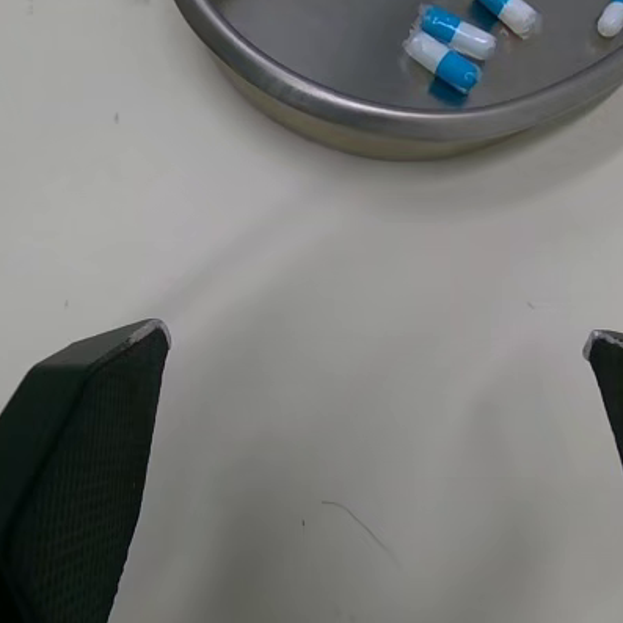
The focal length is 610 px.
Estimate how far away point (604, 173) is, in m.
0.167
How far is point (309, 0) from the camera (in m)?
0.175
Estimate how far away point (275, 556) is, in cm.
12.3
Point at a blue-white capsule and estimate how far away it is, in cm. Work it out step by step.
Position in the image: (440, 24)
Opposite edges: (420, 14), (494, 52)
Apparent size = sqrt((494 - 420)^2 + (52 - 14)^2) = 83 px
Actual size: about 2.3 cm
Distance from the camera = focal length * actual size / apparent size = 610 * 2.3 / 83 = 16.9 cm
